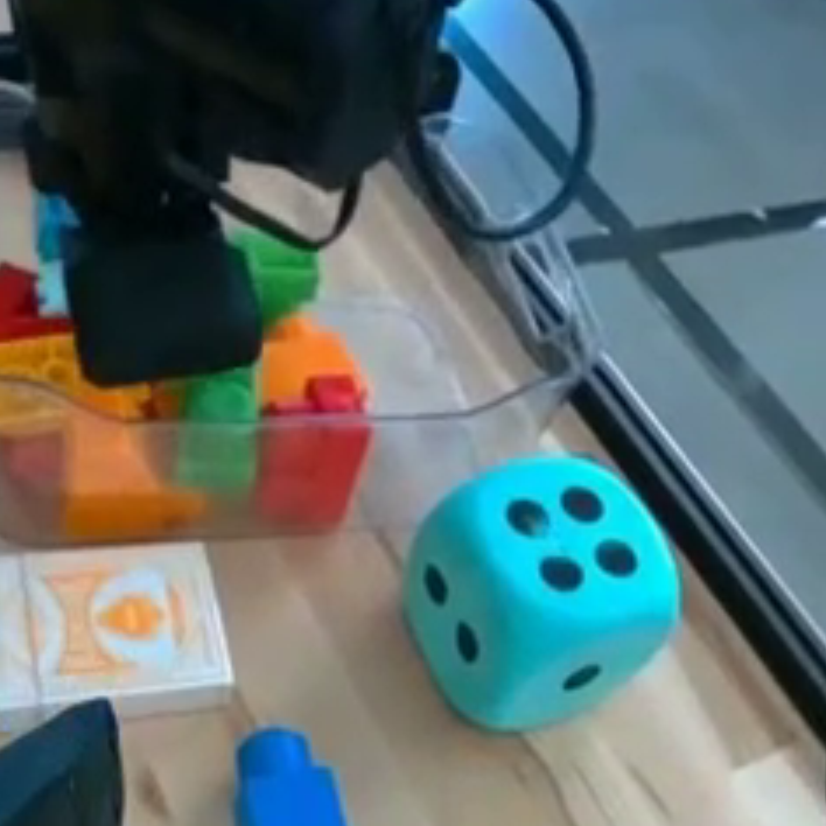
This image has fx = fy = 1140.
From the camera, how far is the light-blue block at (537, 579) in inches? Digits only.
16.3
Compared to 6.9 in, is the light-blue block at (537, 579) wider?
No
